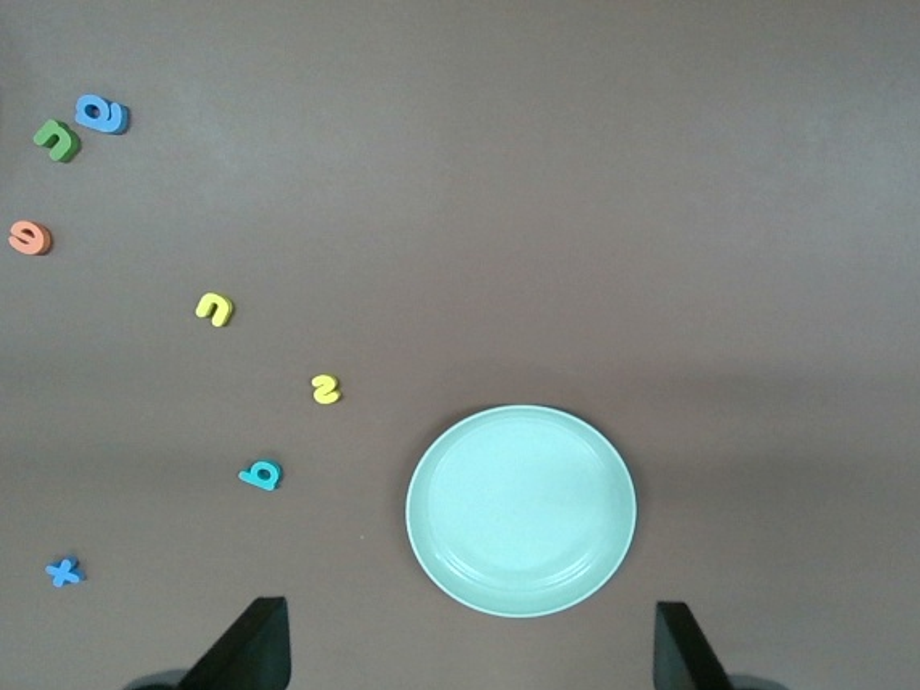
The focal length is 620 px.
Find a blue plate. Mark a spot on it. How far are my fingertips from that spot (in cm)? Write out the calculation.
Where the fingertips would meet: pixel (477, 615), depth: about 16.4 cm
Blue plate: pixel (520, 494), depth: about 55.6 cm
Ahead = object depth - fingertip depth = 55.6 - 16.4 = 39.2 cm
Right of the fingertips: about 1.2 cm
Down from the fingertips: about 3.5 cm
Straight-line distance = sqrt(ahead^2 + right^2 + down^2) = sqrt(39.2^2 + 1.2^2 + 3.5^2) = 39.4 cm
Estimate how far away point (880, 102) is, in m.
0.486
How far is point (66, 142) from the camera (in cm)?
47.0
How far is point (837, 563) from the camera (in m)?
0.583
